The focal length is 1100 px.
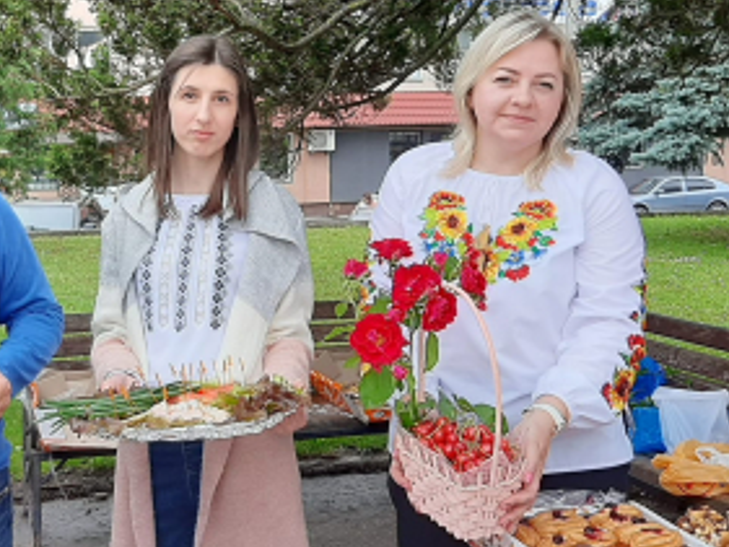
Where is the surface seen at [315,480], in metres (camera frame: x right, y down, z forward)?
(-0.30, 1.22, 6.55)

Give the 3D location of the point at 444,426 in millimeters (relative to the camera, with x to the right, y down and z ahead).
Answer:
(151, 292, 2139)

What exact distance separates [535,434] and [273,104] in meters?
3.65

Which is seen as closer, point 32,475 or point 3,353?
point 3,353

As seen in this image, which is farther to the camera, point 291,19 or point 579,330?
point 291,19

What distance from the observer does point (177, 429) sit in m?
2.37

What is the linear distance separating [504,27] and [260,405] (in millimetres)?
1003

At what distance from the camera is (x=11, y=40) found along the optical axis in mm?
4974

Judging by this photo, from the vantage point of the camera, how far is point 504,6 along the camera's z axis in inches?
251

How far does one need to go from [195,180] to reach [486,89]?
82cm

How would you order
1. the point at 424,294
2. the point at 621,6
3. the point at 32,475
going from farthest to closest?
the point at 621,6 > the point at 32,475 > the point at 424,294

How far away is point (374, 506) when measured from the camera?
19.9 feet

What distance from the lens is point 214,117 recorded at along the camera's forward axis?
2.70 m

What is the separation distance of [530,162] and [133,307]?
1044mm

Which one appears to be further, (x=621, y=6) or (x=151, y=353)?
(x=621, y=6)

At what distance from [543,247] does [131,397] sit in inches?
38.9

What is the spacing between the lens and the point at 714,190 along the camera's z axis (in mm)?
30382

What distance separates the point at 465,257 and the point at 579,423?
435mm

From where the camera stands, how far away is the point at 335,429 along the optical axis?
17.5 feet

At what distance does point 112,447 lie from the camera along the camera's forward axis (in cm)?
483

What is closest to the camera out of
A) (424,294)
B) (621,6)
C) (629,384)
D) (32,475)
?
(424,294)

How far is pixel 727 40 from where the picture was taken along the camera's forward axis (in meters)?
6.59

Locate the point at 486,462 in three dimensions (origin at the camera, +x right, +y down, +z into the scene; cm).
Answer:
(22, 34, 202)
